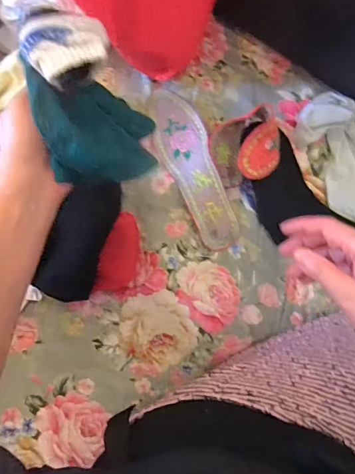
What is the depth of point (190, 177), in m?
0.503
